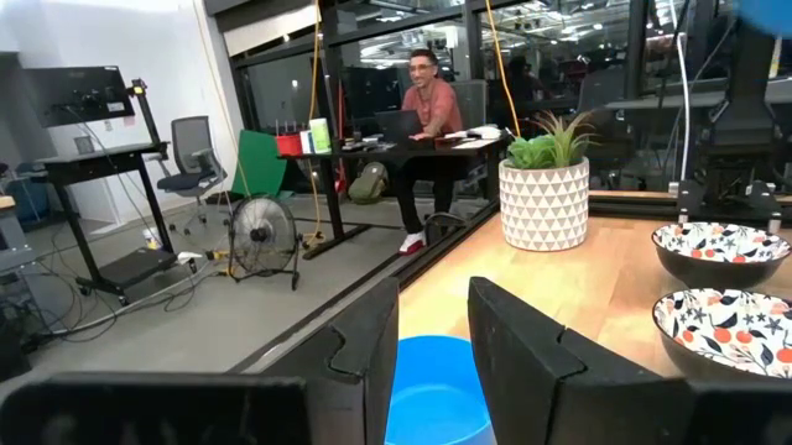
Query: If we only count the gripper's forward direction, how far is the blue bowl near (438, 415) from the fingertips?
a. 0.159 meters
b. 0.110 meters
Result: a
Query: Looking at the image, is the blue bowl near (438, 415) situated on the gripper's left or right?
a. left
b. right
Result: b
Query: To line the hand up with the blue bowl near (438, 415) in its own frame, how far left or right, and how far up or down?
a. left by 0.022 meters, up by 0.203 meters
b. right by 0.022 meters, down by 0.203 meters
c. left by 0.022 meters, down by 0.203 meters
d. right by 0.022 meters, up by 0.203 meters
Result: b
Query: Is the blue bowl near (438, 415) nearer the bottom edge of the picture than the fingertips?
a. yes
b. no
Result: a
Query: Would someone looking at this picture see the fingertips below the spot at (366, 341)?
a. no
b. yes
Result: a
